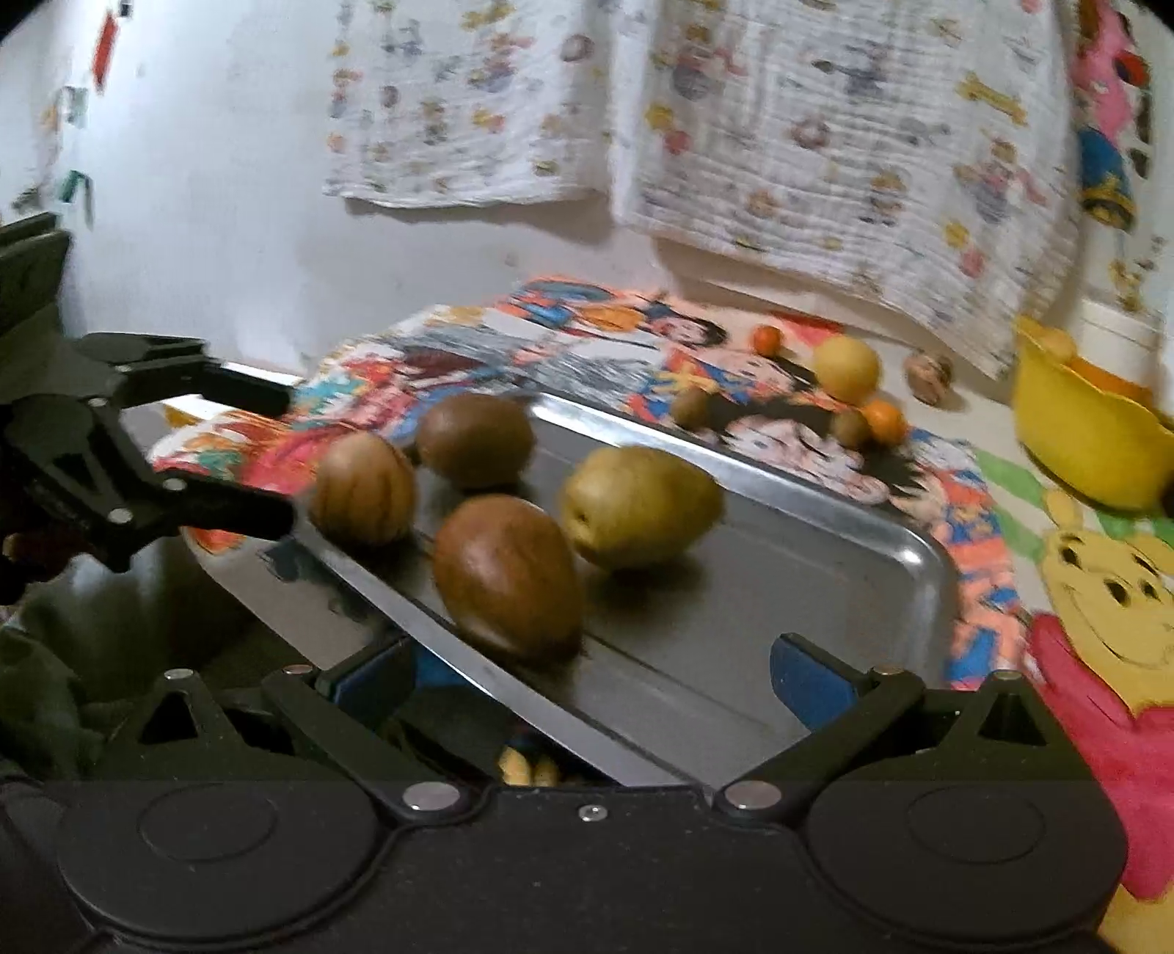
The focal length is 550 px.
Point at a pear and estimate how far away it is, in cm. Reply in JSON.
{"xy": [633, 505], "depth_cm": 21.8}
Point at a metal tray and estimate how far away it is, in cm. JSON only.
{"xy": [666, 693], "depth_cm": 19.6}
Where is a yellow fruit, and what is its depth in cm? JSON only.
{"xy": [845, 365], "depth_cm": 39.8}
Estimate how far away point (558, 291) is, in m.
0.59
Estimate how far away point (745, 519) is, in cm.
28.4
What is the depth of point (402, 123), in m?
0.59
